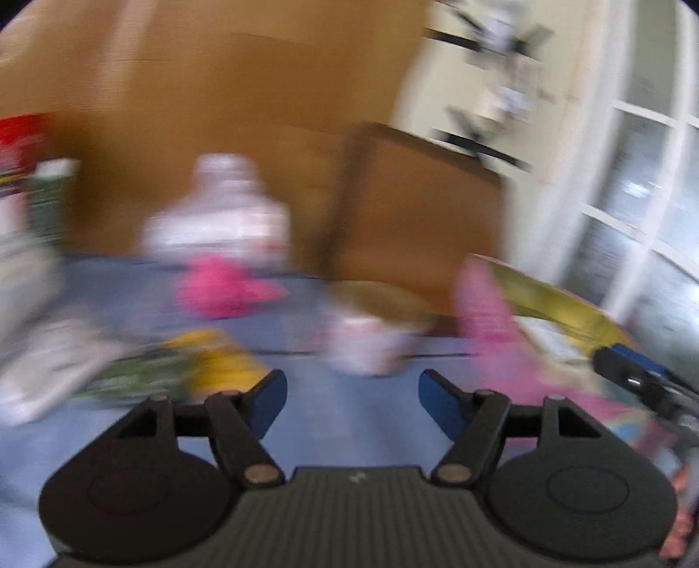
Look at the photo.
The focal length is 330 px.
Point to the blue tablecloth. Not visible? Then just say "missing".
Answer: column 350, row 420
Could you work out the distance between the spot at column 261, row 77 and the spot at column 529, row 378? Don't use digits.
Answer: Forty-four centimetres.
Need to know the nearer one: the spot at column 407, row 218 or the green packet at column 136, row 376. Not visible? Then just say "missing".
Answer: The green packet at column 136, row 376.
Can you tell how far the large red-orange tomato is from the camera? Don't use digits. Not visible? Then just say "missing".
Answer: missing
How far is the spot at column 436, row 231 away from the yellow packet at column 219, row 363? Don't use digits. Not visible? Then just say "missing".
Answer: Thirty-eight centimetres.
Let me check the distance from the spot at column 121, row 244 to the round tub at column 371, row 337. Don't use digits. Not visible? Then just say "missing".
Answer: Thirty-eight centimetres.
